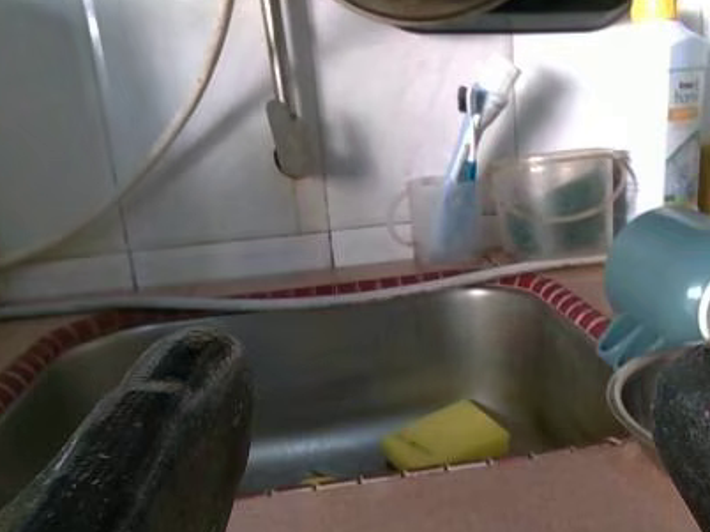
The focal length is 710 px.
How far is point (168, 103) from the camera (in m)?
0.627
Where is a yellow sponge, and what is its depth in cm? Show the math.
Pixel: (458, 433)
Opposite edges: (382, 443), (501, 426)
Span in the image = sqrt((501 - 382)**2 + (443 - 426)**2) = 120 px
Actual span ~ 10.4 cm
Distance from the camera = focal length * actual span / span in the image = 710 * 10.4 / 120 = 61.5 cm
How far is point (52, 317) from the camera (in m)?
0.594
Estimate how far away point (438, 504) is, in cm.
29.0
